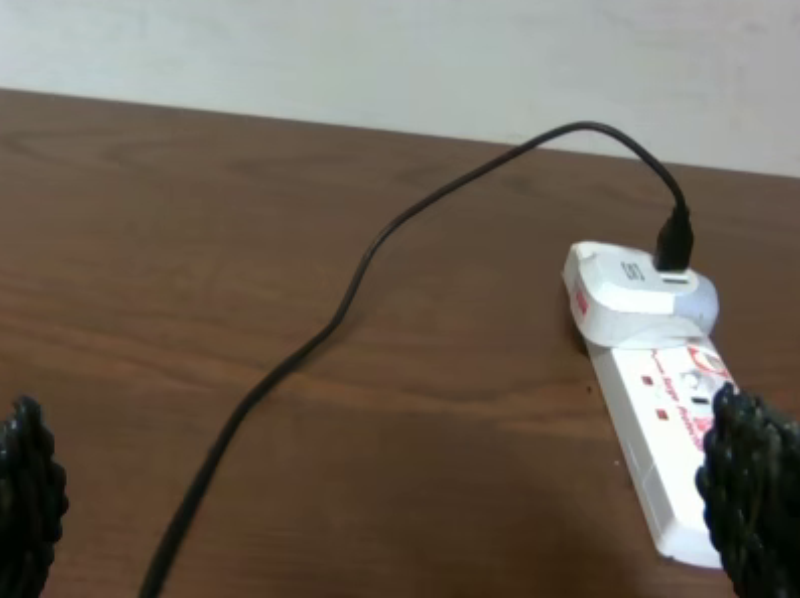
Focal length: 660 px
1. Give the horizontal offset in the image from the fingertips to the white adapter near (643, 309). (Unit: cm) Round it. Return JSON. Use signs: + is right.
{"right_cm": 13}
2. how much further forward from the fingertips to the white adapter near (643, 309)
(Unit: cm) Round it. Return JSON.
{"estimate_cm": 21}
